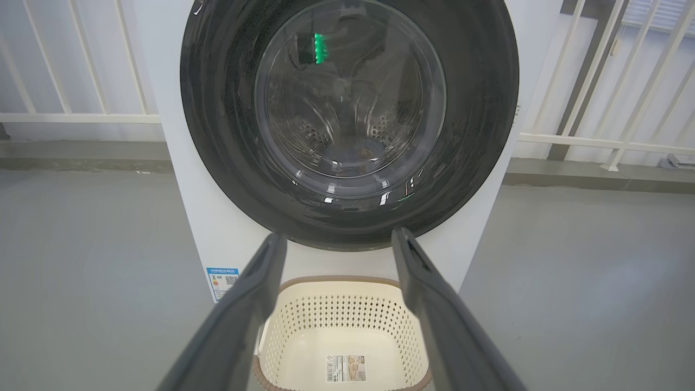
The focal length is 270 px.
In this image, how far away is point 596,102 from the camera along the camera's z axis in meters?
1.147

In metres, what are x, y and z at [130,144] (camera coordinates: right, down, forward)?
(-0.957, -0.201, 1.145)

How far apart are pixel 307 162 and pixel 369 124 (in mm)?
127

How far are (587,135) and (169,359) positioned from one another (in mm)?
1758

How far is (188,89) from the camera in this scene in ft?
1.182

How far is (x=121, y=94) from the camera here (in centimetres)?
102.5

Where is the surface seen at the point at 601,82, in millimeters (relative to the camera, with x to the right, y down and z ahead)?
(1119, -472, 1105)

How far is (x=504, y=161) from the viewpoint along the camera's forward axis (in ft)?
1.514

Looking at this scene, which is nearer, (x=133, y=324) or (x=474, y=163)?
(x=474, y=163)

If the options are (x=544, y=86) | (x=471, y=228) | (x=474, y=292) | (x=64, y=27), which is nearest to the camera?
(x=471, y=228)

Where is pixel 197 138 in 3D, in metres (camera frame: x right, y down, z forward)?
(-0.220, -0.077, 0.389)

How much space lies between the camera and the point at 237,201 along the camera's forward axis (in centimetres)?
44.4

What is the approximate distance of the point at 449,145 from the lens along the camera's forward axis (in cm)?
41.5

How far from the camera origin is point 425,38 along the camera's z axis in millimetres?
354

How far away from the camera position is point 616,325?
61.1 cm

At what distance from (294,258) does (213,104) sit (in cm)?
32.1

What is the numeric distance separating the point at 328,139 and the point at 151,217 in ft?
2.462

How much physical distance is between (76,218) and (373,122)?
40.21 inches

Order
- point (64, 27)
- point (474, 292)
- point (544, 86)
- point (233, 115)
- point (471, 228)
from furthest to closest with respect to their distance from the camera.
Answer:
point (544, 86) → point (64, 27) → point (474, 292) → point (471, 228) → point (233, 115)

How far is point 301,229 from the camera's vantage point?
0.467 m

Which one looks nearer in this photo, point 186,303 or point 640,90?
point 186,303

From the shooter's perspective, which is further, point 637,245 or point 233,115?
point 637,245

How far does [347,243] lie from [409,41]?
0.337 metres
